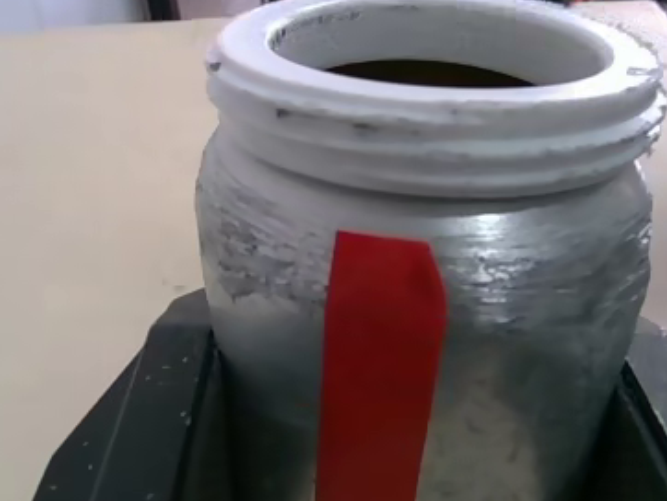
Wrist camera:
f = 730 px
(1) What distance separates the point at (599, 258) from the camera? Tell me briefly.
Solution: The point at (599, 258) has a depth from the camera of 0.061 m.
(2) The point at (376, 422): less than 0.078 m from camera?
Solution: yes
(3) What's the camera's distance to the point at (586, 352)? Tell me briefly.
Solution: The point at (586, 352) has a depth from the camera of 0.062 m.
